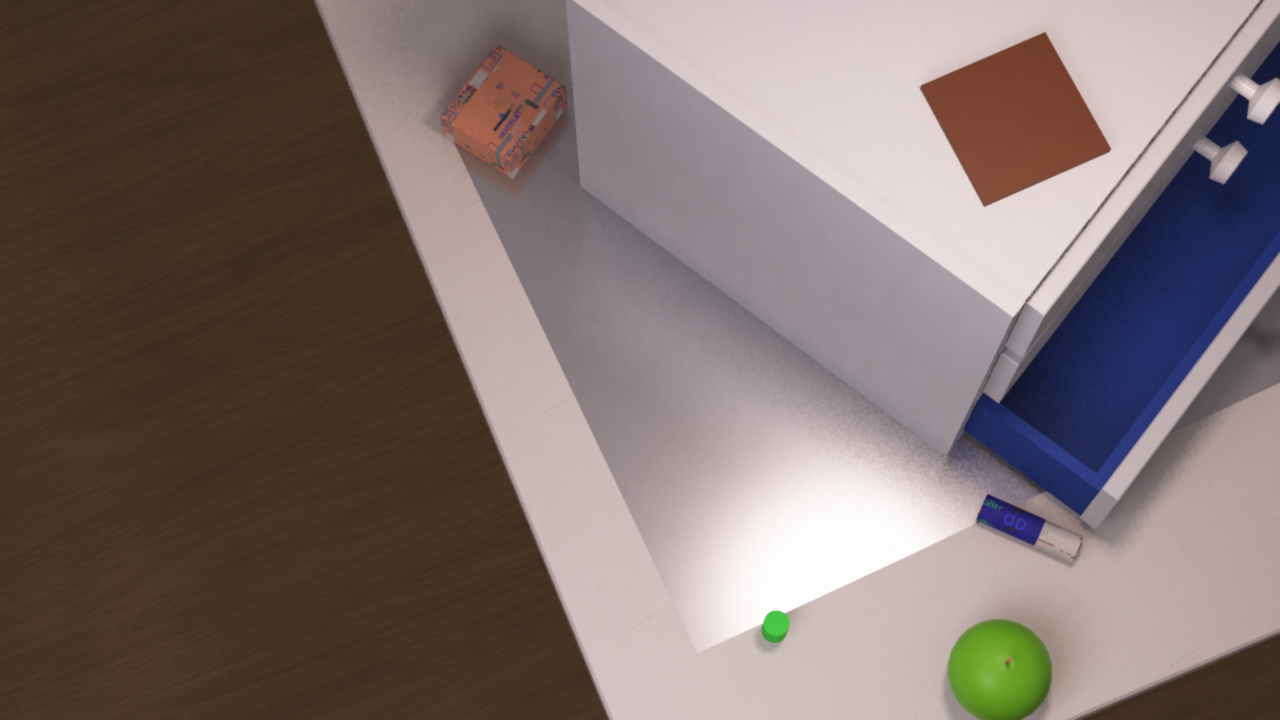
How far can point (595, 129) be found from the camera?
138.9cm

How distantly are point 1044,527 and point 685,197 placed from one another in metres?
0.306

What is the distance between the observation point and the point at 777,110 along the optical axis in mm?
1216

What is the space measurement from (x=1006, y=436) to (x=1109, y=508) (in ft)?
0.252

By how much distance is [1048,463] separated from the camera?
54.55 inches

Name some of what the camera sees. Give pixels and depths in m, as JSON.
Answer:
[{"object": "tile", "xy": [1015, 119], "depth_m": 1.209}, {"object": "box", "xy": [504, 111], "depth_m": 1.486}]

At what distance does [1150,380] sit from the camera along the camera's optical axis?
4.752ft

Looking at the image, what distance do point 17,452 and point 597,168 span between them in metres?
1.015

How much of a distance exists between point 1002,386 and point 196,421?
1139 millimetres

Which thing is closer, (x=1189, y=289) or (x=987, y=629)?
(x=987, y=629)

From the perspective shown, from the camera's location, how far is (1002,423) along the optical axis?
54.44 inches

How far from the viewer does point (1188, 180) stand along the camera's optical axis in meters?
1.490

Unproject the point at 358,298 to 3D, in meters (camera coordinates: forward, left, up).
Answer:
(2.293, 0.286, 0.062)

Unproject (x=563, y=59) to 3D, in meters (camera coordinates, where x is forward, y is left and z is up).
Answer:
(1.533, 0.052, 0.204)

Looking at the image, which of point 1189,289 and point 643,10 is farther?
point 1189,289

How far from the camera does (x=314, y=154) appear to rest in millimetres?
2340

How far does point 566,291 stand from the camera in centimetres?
148.3

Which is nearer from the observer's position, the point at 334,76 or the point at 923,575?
the point at 923,575
